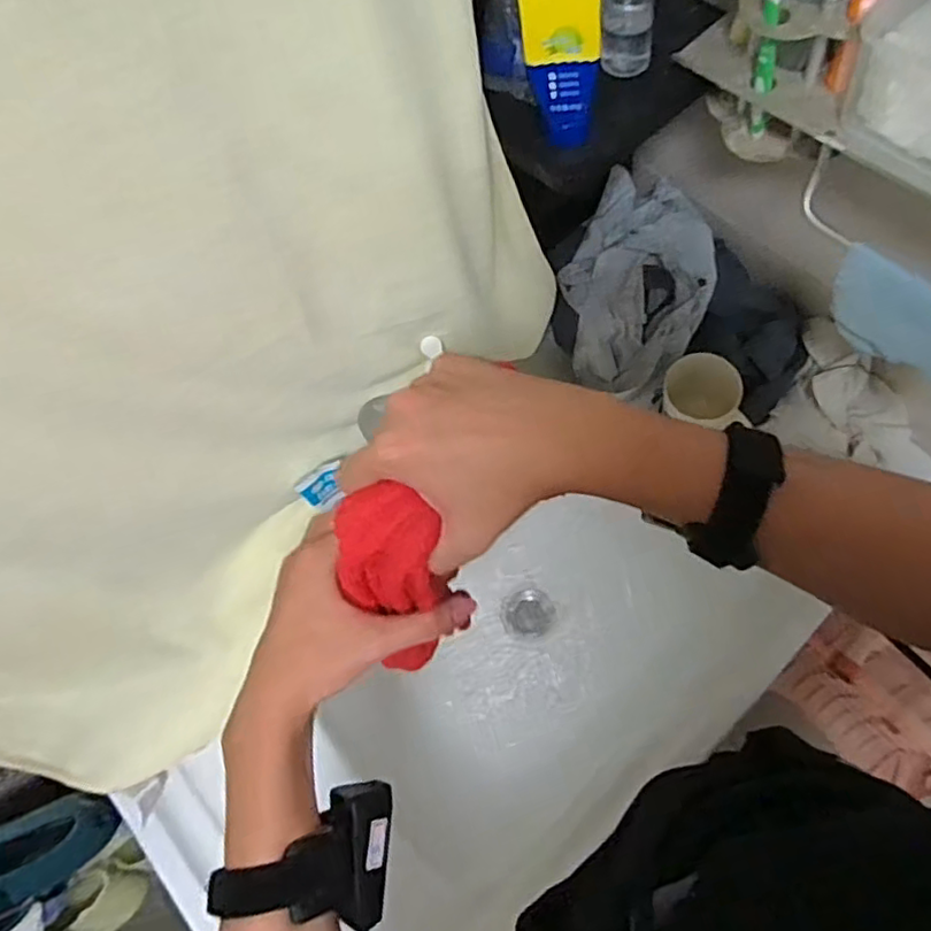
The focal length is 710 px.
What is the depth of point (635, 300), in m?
0.712
